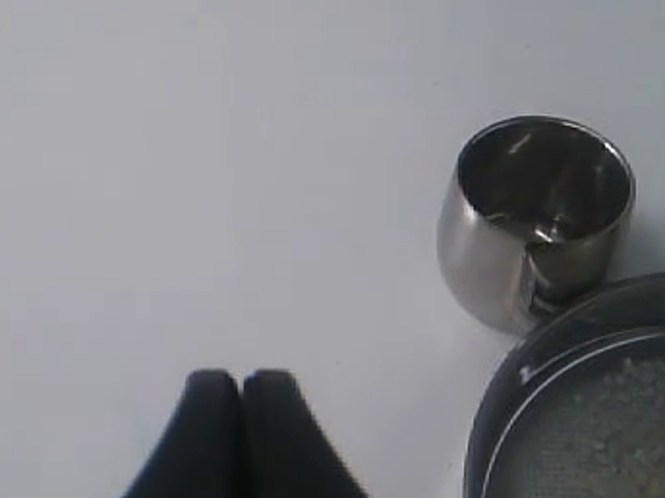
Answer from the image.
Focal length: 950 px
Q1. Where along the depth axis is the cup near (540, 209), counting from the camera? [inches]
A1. 16.4

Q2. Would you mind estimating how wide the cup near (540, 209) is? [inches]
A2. 2.6

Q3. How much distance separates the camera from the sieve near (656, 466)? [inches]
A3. 14.5

